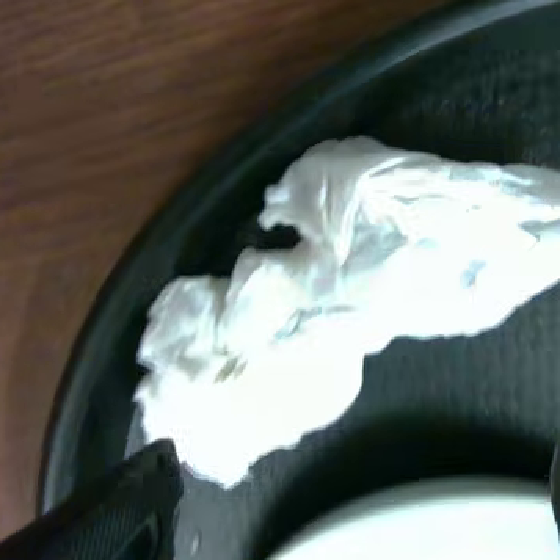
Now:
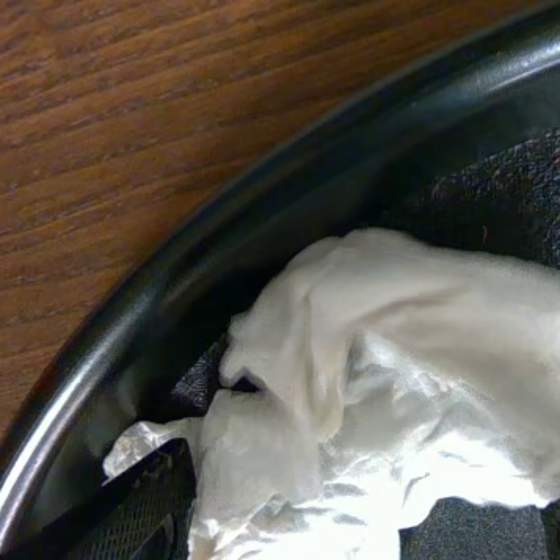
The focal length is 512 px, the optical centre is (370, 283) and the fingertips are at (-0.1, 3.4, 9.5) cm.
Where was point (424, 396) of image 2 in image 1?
[401, 235]
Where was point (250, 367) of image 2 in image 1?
[280, 222]
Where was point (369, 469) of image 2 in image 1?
[359, 286]
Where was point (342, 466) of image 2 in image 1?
[342, 290]
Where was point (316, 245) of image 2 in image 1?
[322, 143]
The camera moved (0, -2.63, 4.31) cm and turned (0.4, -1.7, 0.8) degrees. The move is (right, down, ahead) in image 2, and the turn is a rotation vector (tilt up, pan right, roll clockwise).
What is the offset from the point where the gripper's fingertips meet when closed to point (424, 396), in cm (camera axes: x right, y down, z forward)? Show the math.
In image 1: (401, 235)
Lens distortion: small
Without the rotation = (401, 235) rotated by (-0.4, 1.7, -0.8) degrees = (416, 238)
Shift in y = 238 - 396 = -158 px
Pixels from centre = 238 - 283 = -45 px
Depth = (focal length × move down - pixels from centre × move ahead) / shift = (512 × (-2.63) - (-45) × 4.31) / (-158) = (-1346.56 - (-193.95)) / (-158) = -1152.61 / (-158) = 7.3 cm
Right of the camera = (x - centre x) × depth / focal length = (424 - 370) × 7.3 / 512 = 0.8 cm
Down from the camera = (y - centre y) × depth / focal length = (396 - 283) × 7.3 / 512 = 1.6 cm
From the fingertips = (right, down, depth) - fingertips = (0.8, 1.6, 7.3) - (-0.1, 3.4, 9.5) = (0.9, -1.8, -2.2) cm
If I closed now, would that point be between the fingertips? no
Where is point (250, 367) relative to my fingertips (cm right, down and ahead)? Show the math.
In image 1: (280, 222)
Lens distortion: small
Without the rotation = (280, 222) rotated by (-0.4, 1.7, -0.8) degrees = (295, 227)
Shift in y = 227 - 367 = -140 px
Pixels from centre = 227 - 283 = -56 px
Depth = (focal length × move down - pixels from centre × move ahead) / shift = (512 × (-2.63) - (-56) × 4.31) / (-140) = (-1346.56 - (-241.36)) / (-140) = -1105.2 / (-140) = 7.9 cm
Right of the camera = (x - centre x) × depth / focal length = (250 - 370) × 7.9 / 512 = -1.9 cm
Down from the camera = (y - centre y) × depth / focal length = (367 - 283) × 7.9 / 512 = 1.3 cm
From the fingertips = (right, down, depth) - fingertips = (-1.9, 1.3, 7.9) - (-0.1, 3.4, 9.5) = (-1.8, -2.1, -1.6) cm
If I closed now, would that point be between the fingertips? no
